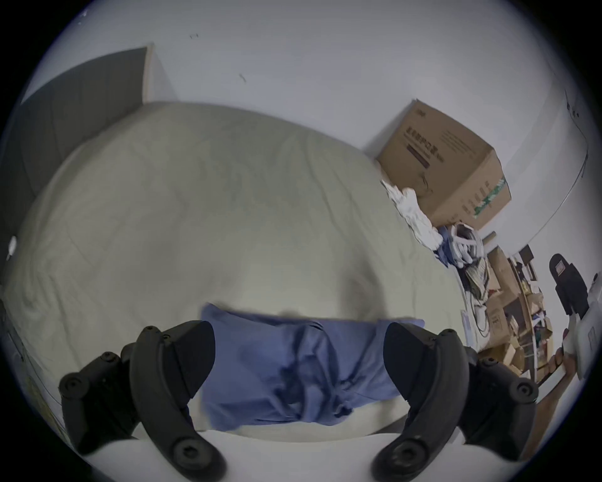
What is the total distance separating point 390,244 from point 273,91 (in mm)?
908

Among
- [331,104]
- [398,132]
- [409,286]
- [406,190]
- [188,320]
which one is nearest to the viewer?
[188,320]

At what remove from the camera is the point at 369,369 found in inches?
8.86

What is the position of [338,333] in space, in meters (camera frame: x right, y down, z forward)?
(0.062, 0.154, 0.270)

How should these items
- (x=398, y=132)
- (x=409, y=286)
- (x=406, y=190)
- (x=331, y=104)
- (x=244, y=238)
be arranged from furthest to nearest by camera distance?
1. (x=398, y=132)
2. (x=331, y=104)
3. (x=406, y=190)
4. (x=409, y=286)
5. (x=244, y=238)

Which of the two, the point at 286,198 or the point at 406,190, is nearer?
the point at 286,198

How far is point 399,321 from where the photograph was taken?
0.335 m

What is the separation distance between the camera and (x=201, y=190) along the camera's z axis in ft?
1.106

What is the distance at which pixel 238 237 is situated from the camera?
311 mm

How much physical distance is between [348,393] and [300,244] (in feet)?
0.914

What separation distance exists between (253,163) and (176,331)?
47.9cm

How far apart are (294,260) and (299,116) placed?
88.2cm

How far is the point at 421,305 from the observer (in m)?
0.392

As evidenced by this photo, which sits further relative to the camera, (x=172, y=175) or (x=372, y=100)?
(x=372, y=100)

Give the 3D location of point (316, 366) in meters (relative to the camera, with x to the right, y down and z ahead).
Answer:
(0.022, 0.185, 0.221)

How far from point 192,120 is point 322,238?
2.251 ft

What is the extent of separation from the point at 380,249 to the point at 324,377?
1.144 feet

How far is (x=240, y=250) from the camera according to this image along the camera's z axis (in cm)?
29.8

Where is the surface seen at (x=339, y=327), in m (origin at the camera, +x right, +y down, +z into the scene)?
(0.066, 0.147, 0.277)

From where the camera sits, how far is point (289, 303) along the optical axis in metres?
0.277

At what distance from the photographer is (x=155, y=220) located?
25.8cm

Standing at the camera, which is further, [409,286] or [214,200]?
[409,286]

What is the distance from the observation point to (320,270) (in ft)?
1.111
